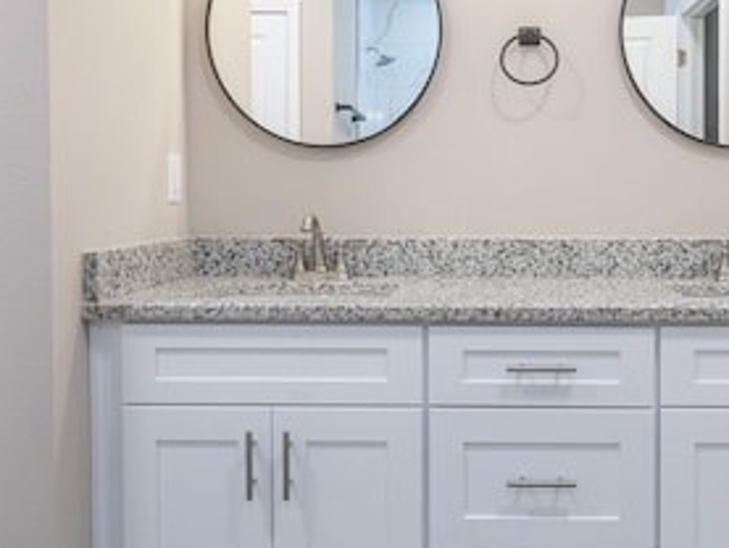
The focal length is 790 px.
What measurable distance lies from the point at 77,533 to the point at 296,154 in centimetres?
99

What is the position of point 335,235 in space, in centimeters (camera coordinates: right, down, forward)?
(-6, -11, 211)

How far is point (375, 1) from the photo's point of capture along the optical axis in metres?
2.02

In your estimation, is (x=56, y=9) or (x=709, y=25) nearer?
(x=56, y=9)

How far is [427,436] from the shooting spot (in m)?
1.60

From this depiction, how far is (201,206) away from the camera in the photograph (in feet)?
7.13

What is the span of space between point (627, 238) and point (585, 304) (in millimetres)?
531

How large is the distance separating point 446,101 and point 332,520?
41.2 inches

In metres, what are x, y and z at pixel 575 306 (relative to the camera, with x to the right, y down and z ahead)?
(0.42, 0.06, 1.51)

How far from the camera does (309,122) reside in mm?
2096

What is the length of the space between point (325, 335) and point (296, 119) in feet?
2.39

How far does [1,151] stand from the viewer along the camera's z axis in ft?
5.00

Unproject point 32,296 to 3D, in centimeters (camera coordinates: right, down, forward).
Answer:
(-58, 3, 155)

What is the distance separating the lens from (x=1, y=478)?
1.61 meters

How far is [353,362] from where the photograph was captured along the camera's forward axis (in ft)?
5.29

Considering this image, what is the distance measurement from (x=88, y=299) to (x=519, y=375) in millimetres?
859

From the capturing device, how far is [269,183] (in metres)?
2.14

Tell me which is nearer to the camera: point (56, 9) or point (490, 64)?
point (56, 9)

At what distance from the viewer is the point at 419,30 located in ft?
6.59

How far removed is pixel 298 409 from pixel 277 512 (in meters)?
0.20

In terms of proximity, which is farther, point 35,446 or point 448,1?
point 448,1
